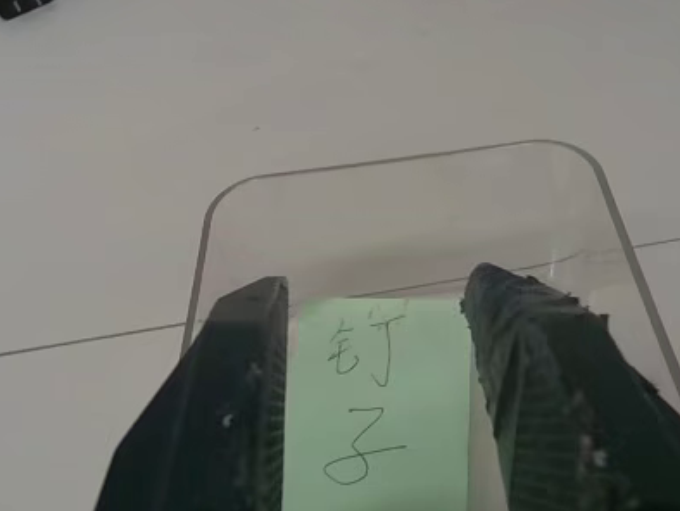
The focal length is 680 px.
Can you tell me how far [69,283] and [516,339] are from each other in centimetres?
20.8

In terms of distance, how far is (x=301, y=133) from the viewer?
0.960 feet

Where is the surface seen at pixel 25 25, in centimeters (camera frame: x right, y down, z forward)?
(-20.6, -15.1, 43.3)

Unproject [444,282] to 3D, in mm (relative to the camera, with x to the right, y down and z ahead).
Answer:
(34, 9, 220)

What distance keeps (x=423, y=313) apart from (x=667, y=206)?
9.8 centimetres

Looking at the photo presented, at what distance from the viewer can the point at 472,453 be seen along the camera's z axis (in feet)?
0.559

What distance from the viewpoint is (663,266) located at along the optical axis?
20.9 cm

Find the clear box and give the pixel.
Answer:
(585, 190)

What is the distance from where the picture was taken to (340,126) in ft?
0.953

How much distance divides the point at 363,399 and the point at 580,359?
0.108 m

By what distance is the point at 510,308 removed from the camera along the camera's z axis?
0.281ft

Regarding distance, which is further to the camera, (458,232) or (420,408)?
(458,232)

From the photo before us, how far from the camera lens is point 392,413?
170 millimetres

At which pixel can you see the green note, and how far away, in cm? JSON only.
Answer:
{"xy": [378, 432], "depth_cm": 16.7}

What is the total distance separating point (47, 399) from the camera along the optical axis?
0.707ft

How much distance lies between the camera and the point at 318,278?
22.8 cm

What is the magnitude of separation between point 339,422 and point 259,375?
105mm
